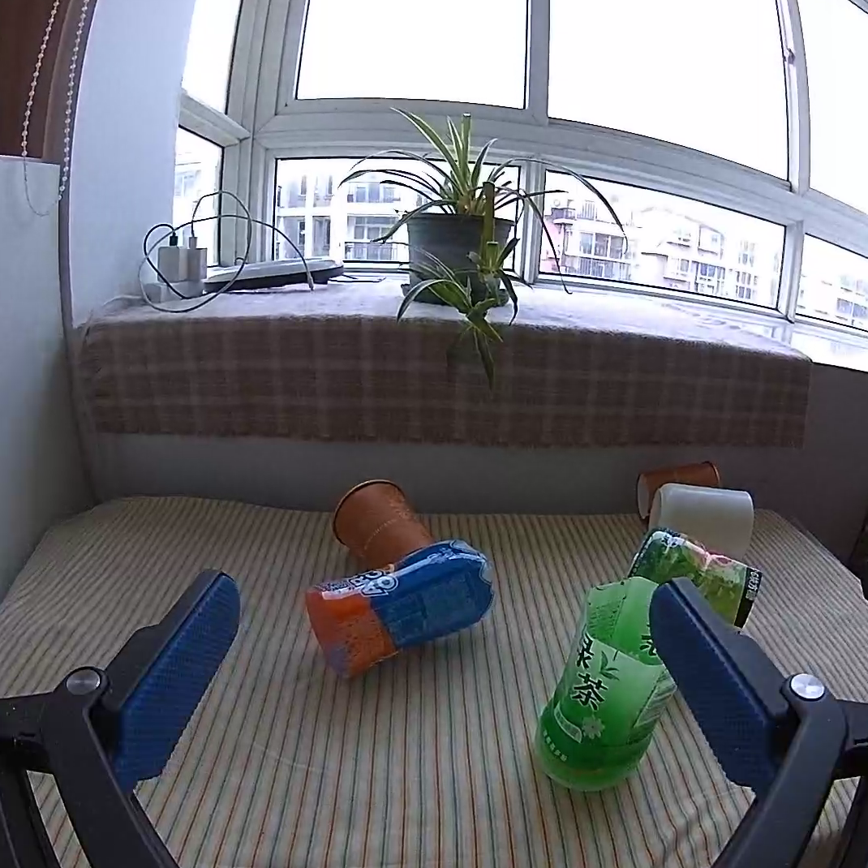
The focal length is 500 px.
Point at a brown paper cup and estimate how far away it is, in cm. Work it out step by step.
Pixel: (377, 522)
Edges: (345, 546), (409, 504)
Size in pixels = √((409 − 345)² + (546 − 504)²) = 77 px
Physical size ≈ 6.3 cm
Depth = focal length × physical size ÷ size in pixels = 500 × 6.3 ÷ 77 = 40.9 cm
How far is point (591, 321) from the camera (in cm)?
55.1
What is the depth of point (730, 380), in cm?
53.7
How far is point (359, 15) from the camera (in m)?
0.933
